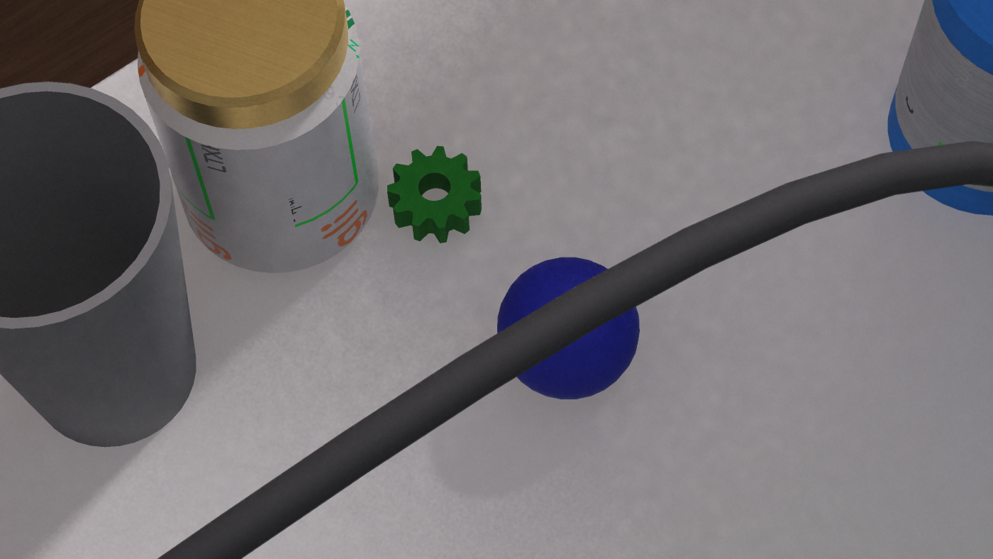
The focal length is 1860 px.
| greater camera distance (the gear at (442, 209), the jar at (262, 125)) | the gear |
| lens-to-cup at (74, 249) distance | 56 cm |
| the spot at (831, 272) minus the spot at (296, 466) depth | 27 cm |
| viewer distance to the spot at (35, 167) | 52 cm |
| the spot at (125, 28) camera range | 108 cm |
